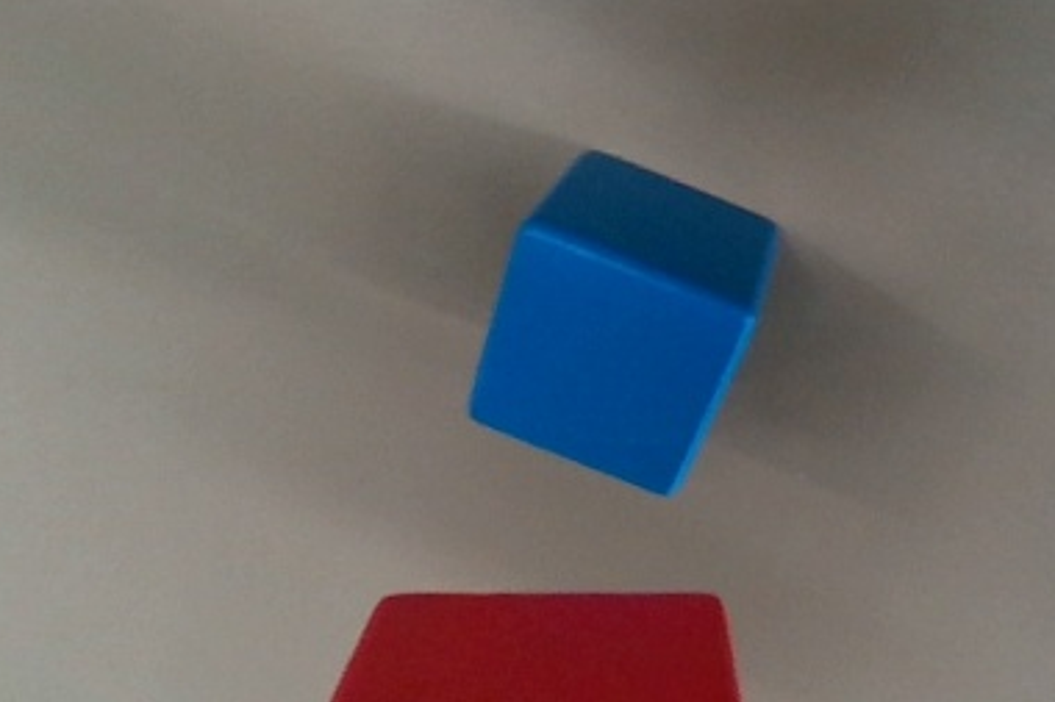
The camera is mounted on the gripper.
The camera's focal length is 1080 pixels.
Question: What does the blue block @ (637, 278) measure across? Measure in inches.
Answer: 1.9 inches

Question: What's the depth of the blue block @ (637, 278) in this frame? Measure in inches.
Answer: 8.1 inches

